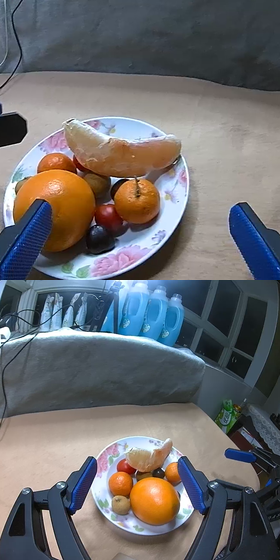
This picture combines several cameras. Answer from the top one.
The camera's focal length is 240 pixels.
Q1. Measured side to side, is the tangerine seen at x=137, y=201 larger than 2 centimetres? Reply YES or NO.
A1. YES

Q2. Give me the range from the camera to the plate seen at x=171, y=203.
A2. 18.8 centimetres

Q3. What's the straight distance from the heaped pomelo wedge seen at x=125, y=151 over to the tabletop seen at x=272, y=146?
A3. 17.0 centimetres

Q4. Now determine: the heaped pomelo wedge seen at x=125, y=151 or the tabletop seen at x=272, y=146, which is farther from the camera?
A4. the tabletop

